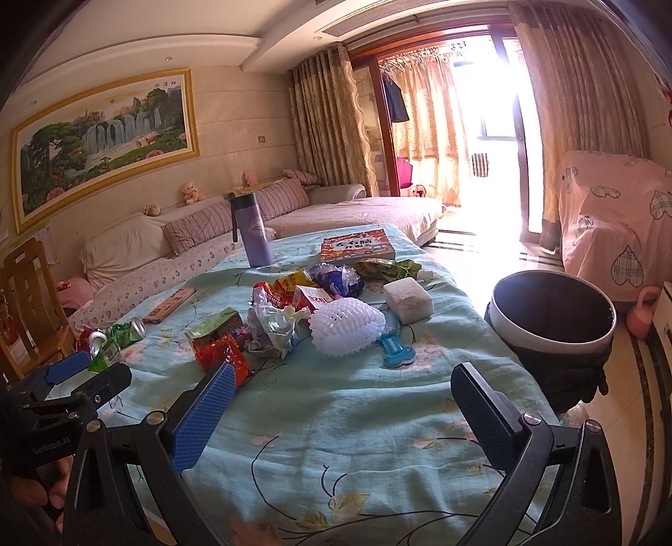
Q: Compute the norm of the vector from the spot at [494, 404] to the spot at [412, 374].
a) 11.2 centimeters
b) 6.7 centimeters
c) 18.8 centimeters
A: c)
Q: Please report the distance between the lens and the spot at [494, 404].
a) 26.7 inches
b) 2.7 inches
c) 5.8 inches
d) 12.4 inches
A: b)
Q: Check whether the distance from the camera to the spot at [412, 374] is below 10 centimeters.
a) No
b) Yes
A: a)
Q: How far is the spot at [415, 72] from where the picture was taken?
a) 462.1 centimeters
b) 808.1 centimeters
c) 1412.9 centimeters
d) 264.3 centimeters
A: d)
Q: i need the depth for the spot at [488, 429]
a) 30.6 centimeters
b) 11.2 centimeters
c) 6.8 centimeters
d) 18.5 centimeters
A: c)
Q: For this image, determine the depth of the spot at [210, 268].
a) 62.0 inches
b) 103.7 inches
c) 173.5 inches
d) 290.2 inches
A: a)
